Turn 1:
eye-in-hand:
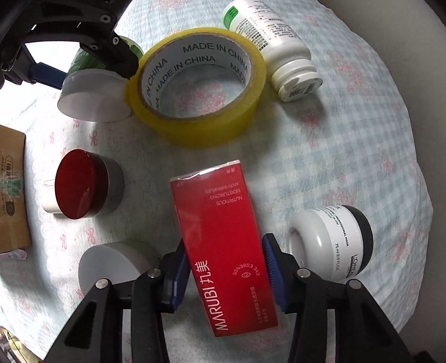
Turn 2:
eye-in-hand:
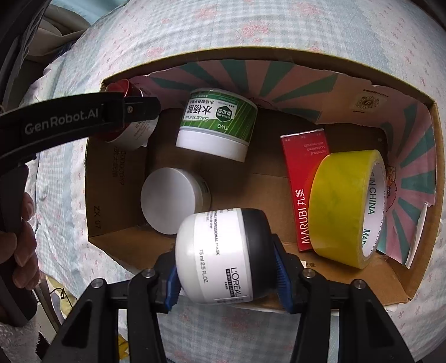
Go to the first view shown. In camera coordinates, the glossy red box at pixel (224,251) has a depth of 9.3 centimeters.
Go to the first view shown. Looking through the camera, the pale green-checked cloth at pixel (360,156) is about 13.9 centimeters away.
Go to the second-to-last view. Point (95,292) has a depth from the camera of 5.6 centimeters.
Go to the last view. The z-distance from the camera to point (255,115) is 15.6 centimeters.
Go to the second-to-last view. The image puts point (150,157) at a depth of 14.5 centimeters.
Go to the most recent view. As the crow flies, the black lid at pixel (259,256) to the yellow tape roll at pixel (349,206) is 7.0 centimeters.
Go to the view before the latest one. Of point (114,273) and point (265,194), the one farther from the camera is point (265,194).
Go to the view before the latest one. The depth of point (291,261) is 8.4 centimeters.
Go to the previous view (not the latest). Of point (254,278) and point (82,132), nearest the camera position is point (254,278).
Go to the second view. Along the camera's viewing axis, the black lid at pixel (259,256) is 7.2 centimeters out.
